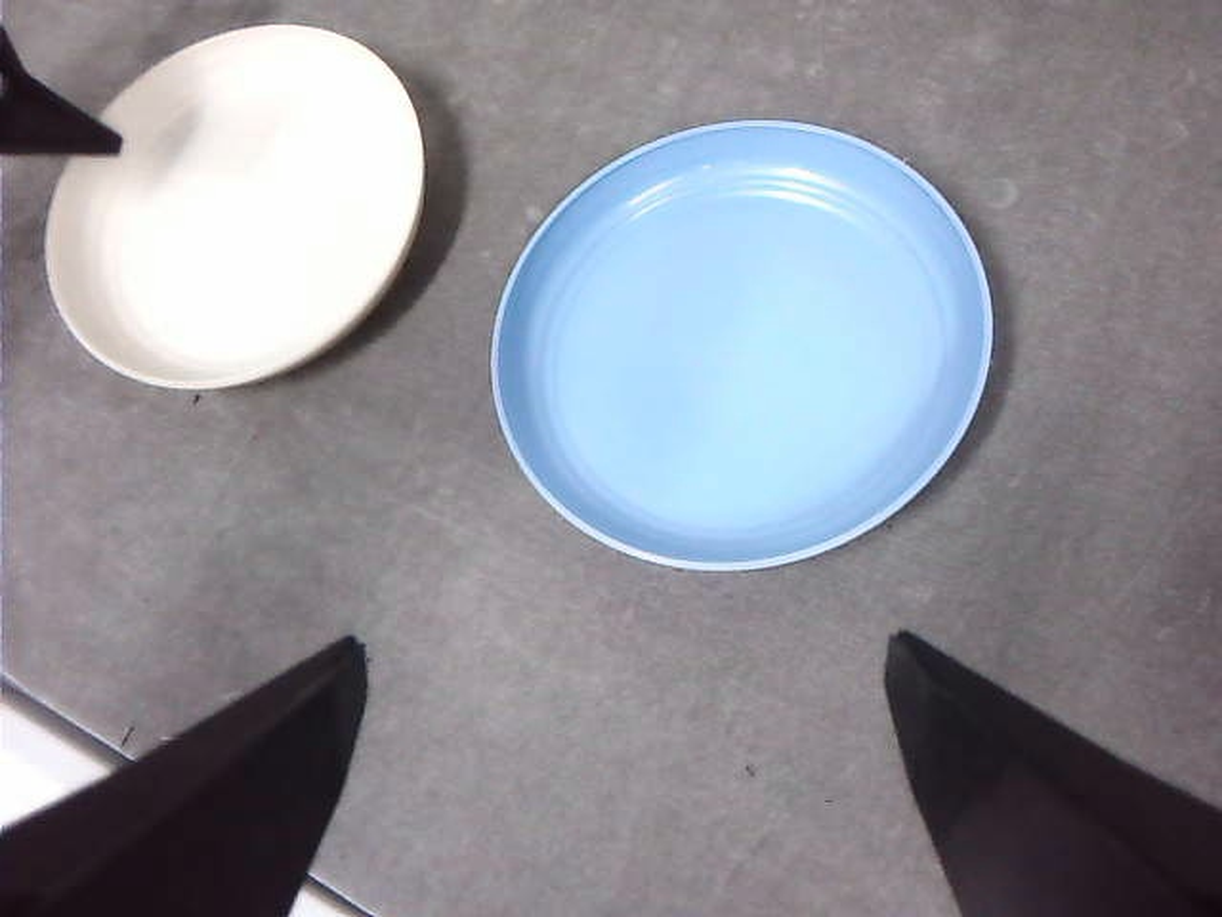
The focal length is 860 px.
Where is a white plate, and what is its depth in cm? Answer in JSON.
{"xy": [239, 201], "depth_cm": 45.0}
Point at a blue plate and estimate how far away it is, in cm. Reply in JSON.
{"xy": [743, 344], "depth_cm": 37.0}
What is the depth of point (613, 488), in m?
0.356
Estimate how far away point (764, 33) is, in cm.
42.8
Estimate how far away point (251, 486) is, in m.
0.403
